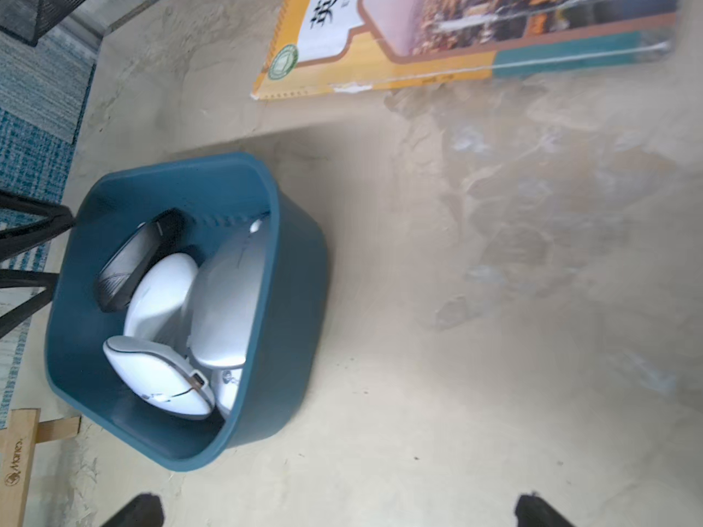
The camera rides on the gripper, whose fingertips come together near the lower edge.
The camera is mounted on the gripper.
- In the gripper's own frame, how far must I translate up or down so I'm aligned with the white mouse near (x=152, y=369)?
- Down 4.0 cm.
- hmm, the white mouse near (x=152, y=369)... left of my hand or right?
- Left.
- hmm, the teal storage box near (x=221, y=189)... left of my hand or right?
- Left.
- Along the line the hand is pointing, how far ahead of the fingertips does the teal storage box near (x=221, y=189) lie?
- 20.1 cm.
